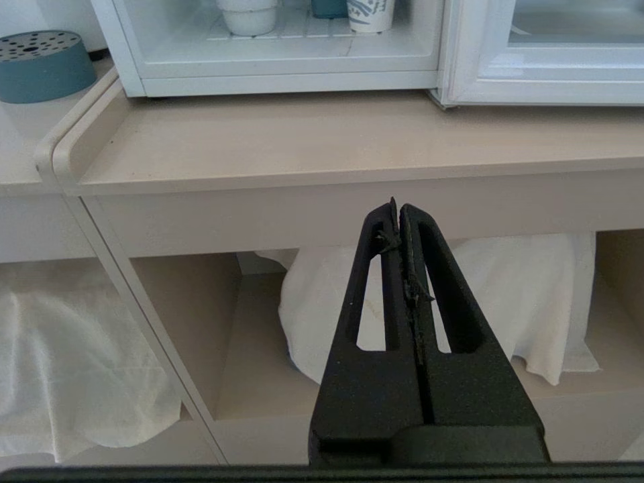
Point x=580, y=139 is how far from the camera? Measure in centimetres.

40.8 centimeters.

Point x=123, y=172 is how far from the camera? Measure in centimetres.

41.9 centimeters.

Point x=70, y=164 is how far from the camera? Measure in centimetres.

40.5 centimeters.

